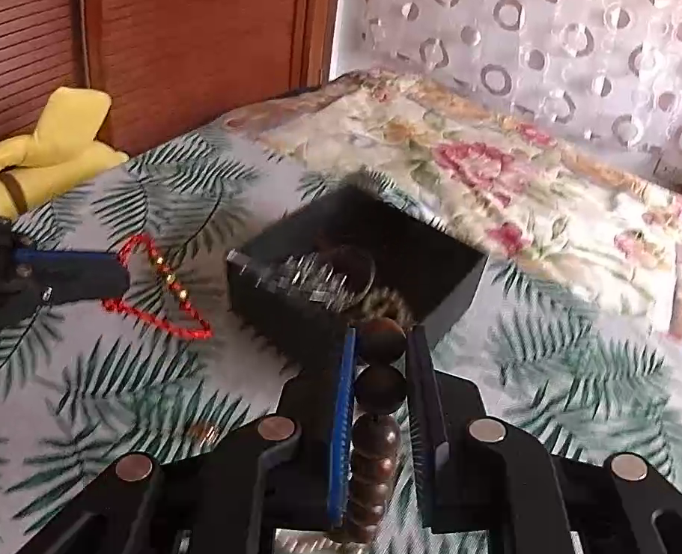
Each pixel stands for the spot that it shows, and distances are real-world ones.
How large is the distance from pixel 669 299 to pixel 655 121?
1.245 m

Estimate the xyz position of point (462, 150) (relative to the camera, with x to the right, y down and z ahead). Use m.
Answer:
(0.323, -0.337, 1.168)

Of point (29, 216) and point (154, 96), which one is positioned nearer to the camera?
point (29, 216)

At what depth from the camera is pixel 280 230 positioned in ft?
1.052

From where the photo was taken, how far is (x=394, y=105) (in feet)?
4.209

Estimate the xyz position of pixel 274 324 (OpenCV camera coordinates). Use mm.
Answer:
(-42, 30, 286)

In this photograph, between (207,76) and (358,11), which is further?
(358,11)

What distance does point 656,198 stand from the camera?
1073 millimetres

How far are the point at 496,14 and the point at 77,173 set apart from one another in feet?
6.027

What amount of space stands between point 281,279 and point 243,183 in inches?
6.61

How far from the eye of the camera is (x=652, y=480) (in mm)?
61

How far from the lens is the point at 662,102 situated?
1.488 metres

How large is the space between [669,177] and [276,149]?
68.00 inches

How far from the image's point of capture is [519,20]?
1674 millimetres

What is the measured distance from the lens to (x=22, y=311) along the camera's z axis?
0.140 metres

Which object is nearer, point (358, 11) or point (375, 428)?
point (375, 428)

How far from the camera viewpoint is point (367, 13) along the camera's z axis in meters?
2.055
